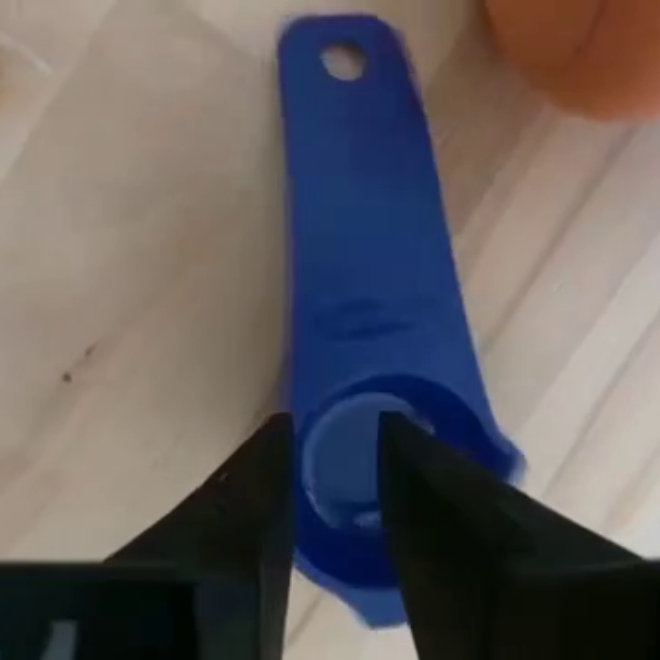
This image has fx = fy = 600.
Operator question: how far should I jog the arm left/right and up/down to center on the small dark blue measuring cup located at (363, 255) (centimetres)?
right 0.7 / up 2.6
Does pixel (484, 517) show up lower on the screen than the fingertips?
yes
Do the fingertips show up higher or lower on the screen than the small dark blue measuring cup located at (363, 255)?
lower
